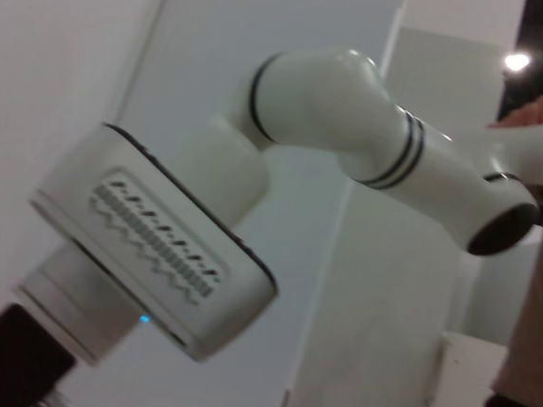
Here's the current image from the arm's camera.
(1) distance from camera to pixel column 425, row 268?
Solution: 179 centimetres.
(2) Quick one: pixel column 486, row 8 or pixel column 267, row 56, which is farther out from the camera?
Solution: Pixel column 486, row 8.
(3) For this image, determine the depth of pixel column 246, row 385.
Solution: 80 centimetres.
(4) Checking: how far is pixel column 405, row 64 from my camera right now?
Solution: 196 centimetres.
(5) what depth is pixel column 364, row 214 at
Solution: 184 centimetres.
